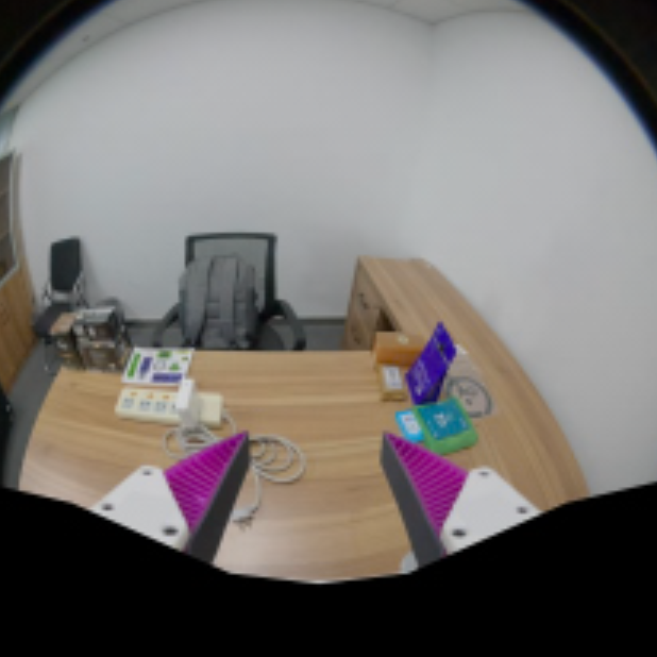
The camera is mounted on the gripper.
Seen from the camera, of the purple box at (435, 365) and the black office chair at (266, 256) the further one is the black office chair.
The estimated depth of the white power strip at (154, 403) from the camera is 51.5 centimetres.
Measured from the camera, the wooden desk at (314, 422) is 59.5 centimetres away.
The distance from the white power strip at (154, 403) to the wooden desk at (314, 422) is 36.4 centimetres.
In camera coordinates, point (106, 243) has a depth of 132.8 centimetres.
